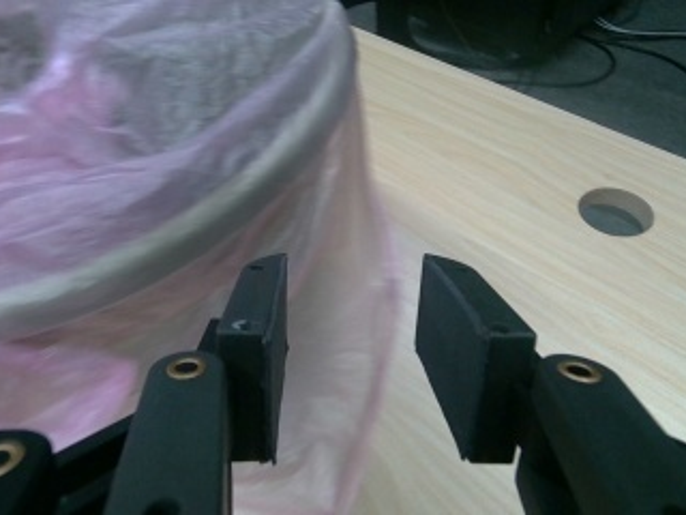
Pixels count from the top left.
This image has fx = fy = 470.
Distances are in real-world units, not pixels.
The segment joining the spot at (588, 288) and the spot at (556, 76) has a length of 153 centimetres.
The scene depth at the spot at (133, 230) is 11 centimetres.
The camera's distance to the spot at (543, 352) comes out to 30 centimetres.
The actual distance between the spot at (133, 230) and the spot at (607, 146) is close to 41 centimetres.
